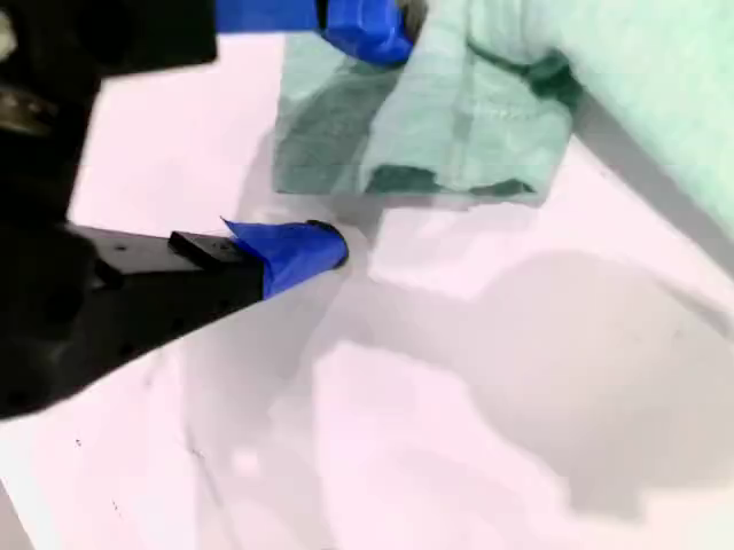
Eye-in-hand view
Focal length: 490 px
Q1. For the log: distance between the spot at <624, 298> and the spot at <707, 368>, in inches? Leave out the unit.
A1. 0.6

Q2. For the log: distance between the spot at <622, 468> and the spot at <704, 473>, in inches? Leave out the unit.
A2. 0.5

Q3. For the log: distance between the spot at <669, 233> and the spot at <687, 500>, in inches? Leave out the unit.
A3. 1.8

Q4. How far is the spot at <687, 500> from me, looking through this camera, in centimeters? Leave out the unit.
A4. 7.9

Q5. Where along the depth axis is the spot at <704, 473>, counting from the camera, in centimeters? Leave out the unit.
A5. 7.7

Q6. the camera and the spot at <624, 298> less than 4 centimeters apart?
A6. No.

